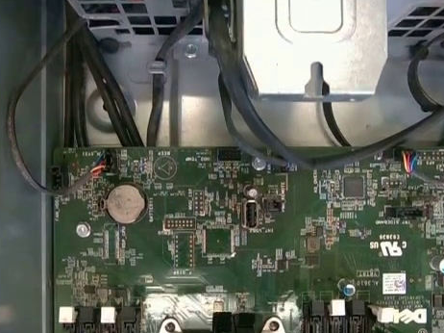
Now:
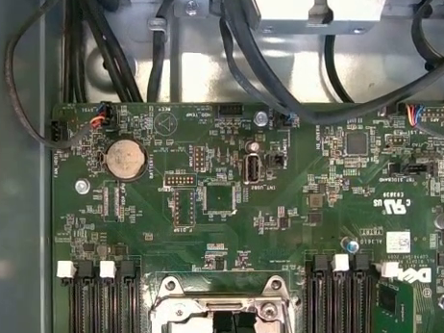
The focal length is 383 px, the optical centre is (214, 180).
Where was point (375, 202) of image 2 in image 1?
[371, 244]
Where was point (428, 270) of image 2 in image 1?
[423, 311]
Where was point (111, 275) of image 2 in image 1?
[112, 320]
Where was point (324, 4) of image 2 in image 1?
[320, 78]
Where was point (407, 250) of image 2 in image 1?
[403, 291]
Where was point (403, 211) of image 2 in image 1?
[399, 253]
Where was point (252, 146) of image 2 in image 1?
[250, 192]
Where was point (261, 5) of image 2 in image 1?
[259, 81]
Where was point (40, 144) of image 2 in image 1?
[42, 193]
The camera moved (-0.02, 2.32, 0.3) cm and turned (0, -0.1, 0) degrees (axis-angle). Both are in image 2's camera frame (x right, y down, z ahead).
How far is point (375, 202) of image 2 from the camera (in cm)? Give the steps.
Match in image 1: (371, 244)
Lens distortion: small
Corrected for the turn = (371, 244) rotated by (0, 0.1, 0) degrees = (372, 244)
Parallax in y = 244 − 202 = 42 px
Pixels from centre = 244 − 180 = 64 px
Depth = (focal length × move down − pixels from centre × move ahead) ÷ parallax = (383 × 2.32 − 64 × 0.3) ÷ 42 = (888.56 − 19.2) ÷ 42 = 869.36 ÷ 42 = 20.7 cm
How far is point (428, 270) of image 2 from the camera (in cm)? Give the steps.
Match in image 1: (423, 311)
Lens distortion: small
Corrected for the turn = (423, 311) rotated by (0, 0.1, 0) degrees = (424, 311)
Parallax in y = 311 − 270 = 41 px
Pixels from centre = 311 − 180 = 131 px
Depth = (focal length × move down − pixels from centre × move ahead) ÷ parallax = (383 × 2.32 − 131 × 0.3) ÷ 41 = (888.56 − 39.3) ÷ 41 = 849.26 ÷ 41 = 20.7 cm
